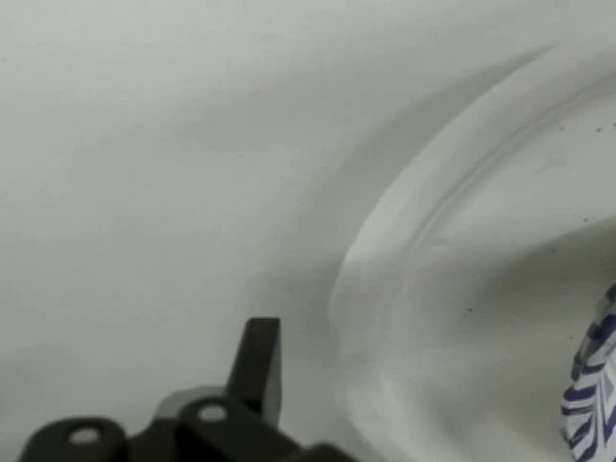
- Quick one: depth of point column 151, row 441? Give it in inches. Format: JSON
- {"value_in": 4.5}
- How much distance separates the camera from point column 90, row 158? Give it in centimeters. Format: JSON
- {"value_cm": 20.4}
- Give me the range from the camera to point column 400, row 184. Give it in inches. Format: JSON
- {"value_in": 8.5}
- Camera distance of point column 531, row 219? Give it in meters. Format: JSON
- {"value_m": 0.224}
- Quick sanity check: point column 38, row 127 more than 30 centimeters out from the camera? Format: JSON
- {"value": false}
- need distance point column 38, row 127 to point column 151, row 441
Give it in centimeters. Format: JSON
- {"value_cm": 11.4}
